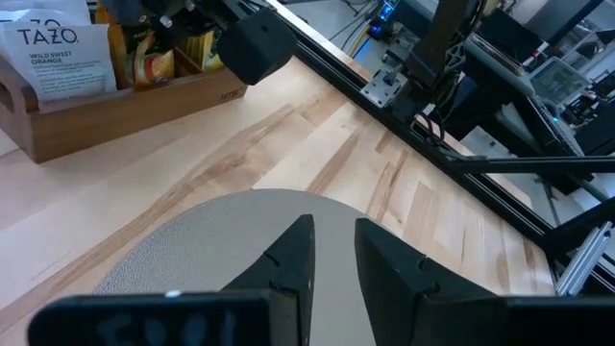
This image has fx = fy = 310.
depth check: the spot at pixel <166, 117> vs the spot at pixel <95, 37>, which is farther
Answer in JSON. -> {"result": "spot at pixel <166, 117>"}
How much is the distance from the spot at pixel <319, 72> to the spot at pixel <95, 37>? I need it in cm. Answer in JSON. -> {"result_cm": 38.7}
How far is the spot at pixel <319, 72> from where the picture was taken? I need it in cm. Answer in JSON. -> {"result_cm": 57.7}
